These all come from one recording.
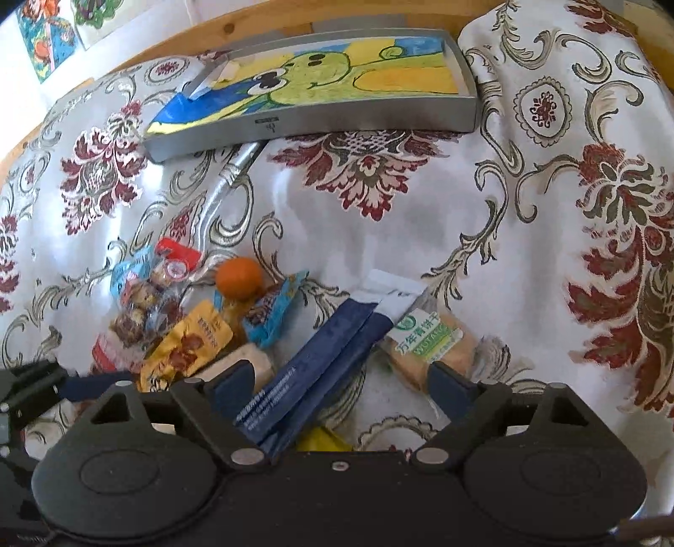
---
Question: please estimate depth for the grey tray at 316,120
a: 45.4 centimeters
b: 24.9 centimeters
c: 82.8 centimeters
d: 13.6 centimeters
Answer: b

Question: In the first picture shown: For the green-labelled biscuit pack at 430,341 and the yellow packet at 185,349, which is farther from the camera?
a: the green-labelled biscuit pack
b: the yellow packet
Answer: b

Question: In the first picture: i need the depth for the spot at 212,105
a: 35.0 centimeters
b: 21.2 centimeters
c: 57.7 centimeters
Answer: a

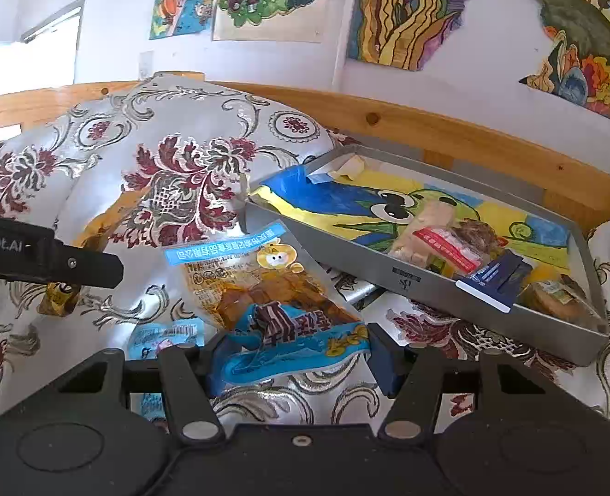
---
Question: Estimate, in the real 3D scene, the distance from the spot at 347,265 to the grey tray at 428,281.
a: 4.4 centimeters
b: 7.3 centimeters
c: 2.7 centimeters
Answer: b

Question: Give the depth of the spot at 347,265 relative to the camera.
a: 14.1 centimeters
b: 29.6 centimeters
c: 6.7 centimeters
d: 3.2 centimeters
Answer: b

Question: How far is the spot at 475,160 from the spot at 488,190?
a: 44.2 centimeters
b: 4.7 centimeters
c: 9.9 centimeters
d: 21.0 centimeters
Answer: b

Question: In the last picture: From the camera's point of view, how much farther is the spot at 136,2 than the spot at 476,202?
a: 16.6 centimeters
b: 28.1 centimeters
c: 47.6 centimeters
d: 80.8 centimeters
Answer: b

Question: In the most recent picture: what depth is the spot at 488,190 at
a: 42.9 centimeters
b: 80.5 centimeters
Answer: a

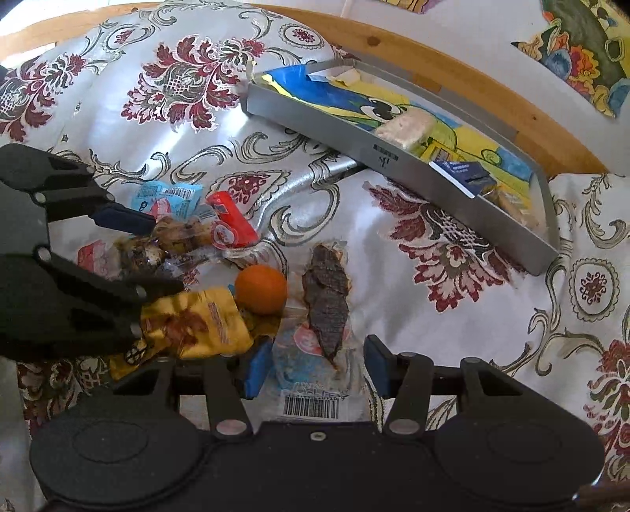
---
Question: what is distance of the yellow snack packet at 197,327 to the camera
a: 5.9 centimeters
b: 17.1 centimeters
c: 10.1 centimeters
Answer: b

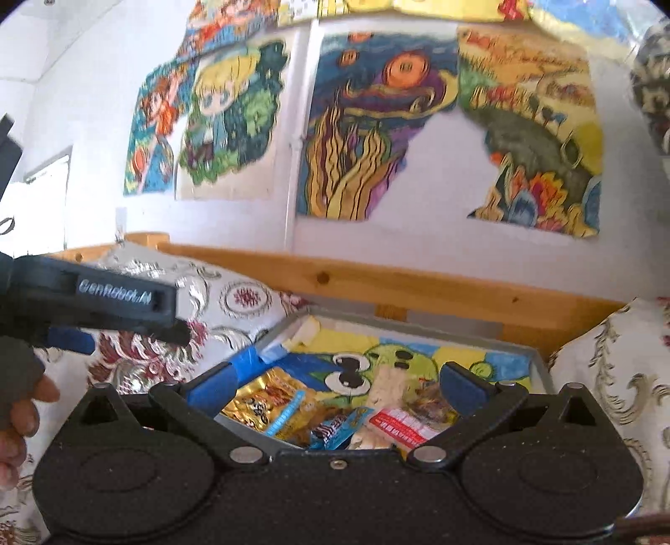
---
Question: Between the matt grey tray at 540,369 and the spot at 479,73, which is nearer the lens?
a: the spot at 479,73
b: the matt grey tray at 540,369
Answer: b

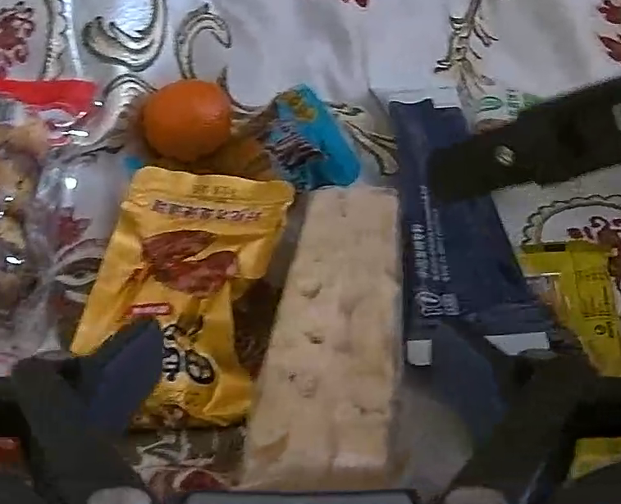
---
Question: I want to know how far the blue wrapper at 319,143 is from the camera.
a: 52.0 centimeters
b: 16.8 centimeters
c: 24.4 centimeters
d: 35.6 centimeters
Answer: c

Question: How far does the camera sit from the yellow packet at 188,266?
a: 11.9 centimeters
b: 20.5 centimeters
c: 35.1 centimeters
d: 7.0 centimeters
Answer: b

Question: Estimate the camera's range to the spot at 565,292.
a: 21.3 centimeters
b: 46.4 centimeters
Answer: a

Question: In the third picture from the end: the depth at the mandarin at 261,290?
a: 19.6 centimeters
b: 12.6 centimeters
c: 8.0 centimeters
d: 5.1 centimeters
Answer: a

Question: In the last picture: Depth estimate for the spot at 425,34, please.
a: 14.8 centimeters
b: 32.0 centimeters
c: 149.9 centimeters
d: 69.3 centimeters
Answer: b

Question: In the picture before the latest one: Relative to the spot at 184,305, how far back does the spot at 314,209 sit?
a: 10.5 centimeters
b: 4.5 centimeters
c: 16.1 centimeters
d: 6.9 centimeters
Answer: c

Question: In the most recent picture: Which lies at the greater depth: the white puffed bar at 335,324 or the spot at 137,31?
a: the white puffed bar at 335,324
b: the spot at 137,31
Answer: b

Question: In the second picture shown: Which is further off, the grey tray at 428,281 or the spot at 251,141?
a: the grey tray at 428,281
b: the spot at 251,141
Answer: b

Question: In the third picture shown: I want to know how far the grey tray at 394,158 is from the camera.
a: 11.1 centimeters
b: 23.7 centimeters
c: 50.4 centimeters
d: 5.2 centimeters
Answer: b

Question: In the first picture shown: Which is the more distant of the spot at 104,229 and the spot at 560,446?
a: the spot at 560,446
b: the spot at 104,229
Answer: b

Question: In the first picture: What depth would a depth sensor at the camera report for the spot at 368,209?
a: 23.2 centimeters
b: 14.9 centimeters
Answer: a

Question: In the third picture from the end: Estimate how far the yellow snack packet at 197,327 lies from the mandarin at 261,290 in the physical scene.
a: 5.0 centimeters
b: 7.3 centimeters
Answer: a

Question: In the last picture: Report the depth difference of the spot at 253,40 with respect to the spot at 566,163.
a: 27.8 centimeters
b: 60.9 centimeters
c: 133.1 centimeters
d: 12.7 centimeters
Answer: d

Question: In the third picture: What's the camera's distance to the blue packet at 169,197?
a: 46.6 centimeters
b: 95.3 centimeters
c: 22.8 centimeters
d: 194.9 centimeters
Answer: c

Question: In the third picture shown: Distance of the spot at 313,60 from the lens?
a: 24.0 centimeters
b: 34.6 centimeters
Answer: b

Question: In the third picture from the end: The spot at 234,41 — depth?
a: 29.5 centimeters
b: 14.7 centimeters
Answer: a

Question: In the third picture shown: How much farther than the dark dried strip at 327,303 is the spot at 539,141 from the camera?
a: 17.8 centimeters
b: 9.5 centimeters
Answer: a

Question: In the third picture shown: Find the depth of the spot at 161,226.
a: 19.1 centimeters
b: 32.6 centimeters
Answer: a

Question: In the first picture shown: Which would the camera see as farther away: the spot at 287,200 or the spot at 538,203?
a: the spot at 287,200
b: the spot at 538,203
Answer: a

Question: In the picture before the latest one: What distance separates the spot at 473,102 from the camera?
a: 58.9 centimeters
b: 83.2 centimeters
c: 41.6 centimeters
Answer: c

